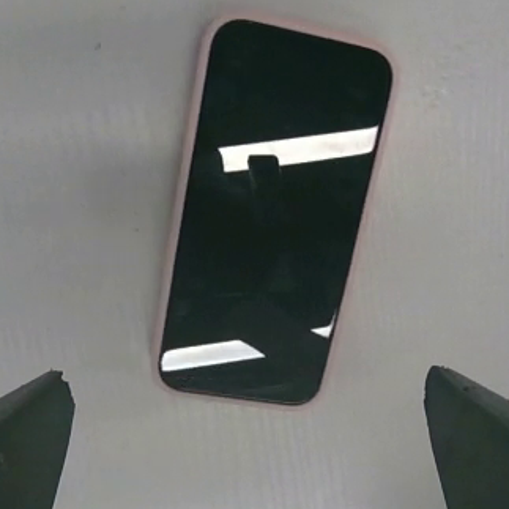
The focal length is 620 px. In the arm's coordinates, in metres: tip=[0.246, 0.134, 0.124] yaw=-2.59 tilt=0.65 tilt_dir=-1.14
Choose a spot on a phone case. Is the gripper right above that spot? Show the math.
Phone case: at (178, 224)
Spot straight below the gripper: (227, 291)
Error right in the picture ≈ -0.018 m
Error up in the picture ≈ 0.028 m
Picture right, in the arm's axes = (cos(yaw), sin(yaw)) = (cos(-2.59), sin(-2.59)) = (-0.852, -0.524)
Picture up, in the arm's axes = (-sin(yaw), cos(yaw)) = (0.524, -0.852)
Move = error right · picture right + error up · picture up = -0.018 · (-0.852, -0.524) + 0.028 · (0.524, -0.852) = (0.030, -0.014) m
Goal = tip + move = (0.246, 0.134) + (0.030, -0.014) = (0.276, 0.120) m
Length of the move = √(0.030² + (-0.014)²) = 0.033 m
Lined up (within 0.02 m)? 0.033 ≥ 0.02, so no
